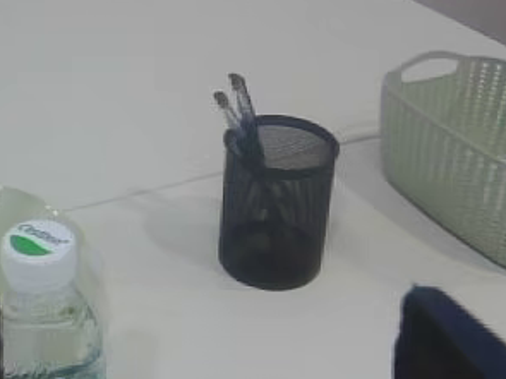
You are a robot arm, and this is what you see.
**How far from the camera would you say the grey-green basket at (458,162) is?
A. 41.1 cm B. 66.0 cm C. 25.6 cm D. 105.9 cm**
B.

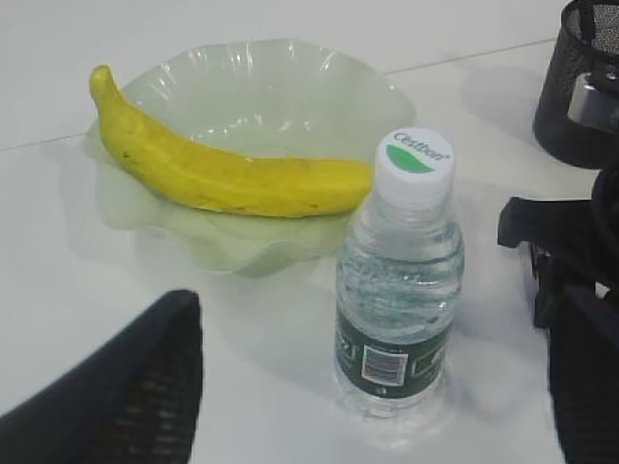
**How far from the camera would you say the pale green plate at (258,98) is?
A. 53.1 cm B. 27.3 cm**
A.

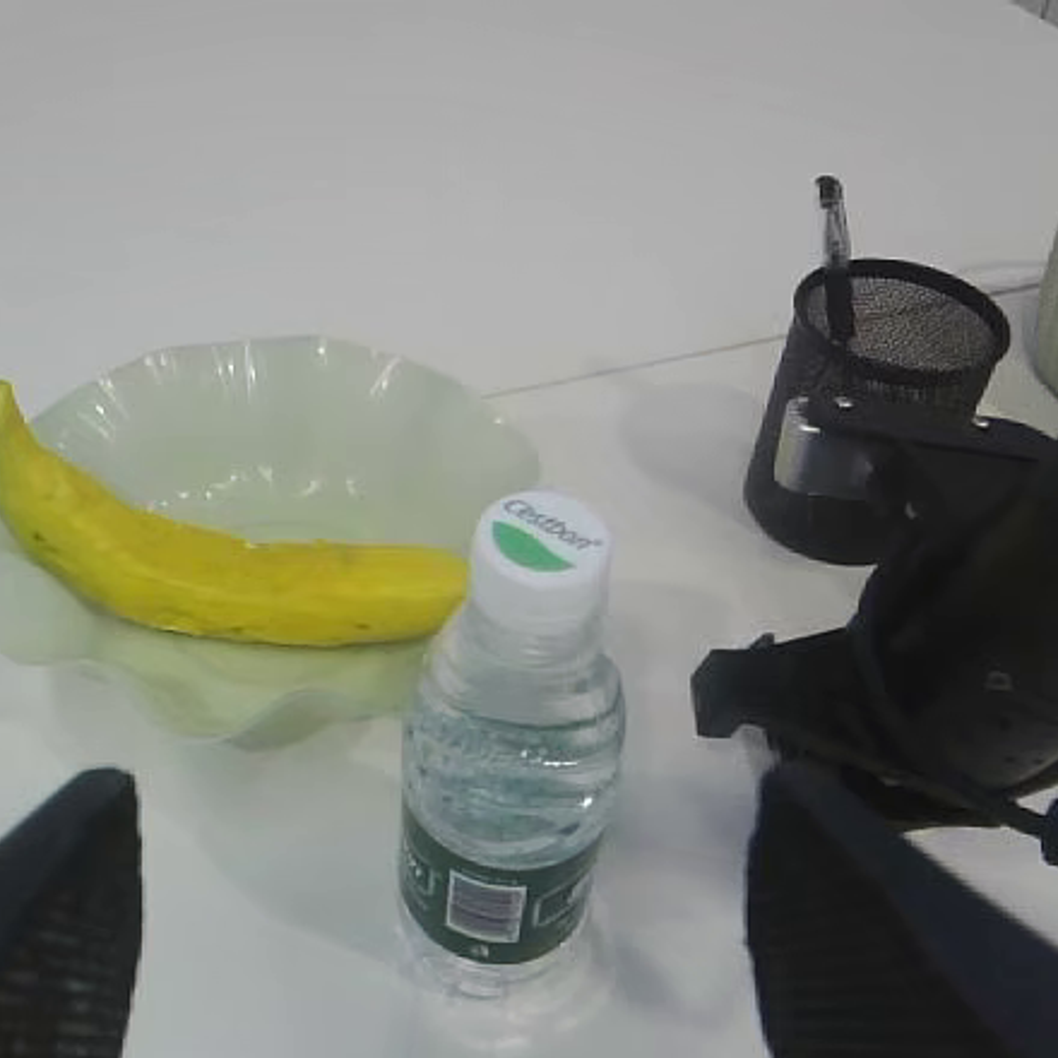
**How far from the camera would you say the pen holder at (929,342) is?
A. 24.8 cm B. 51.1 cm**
B.

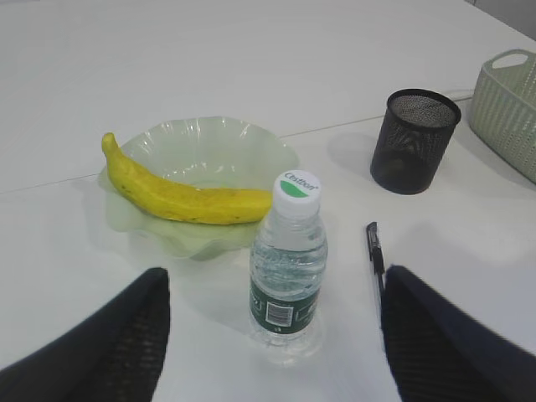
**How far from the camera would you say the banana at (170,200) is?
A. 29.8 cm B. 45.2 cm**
B.

